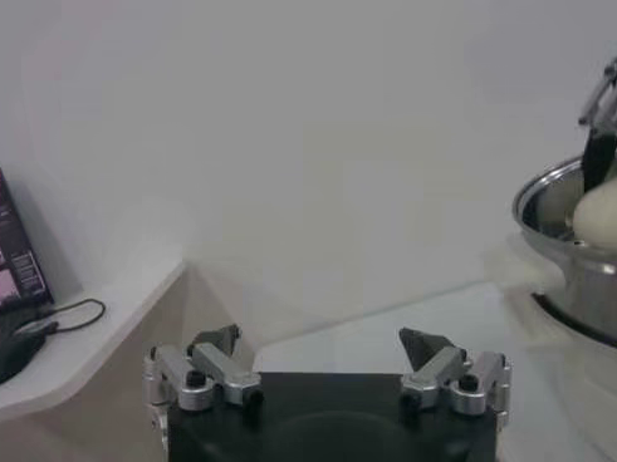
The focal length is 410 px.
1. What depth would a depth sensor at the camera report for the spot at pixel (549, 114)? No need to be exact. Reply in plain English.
I'd estimate 61 centimetres.
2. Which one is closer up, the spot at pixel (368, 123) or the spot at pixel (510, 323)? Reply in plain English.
The spot at pixel (510, 323) sits closer.
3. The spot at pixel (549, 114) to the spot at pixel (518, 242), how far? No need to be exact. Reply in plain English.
About 36 centimetres, straight-line.
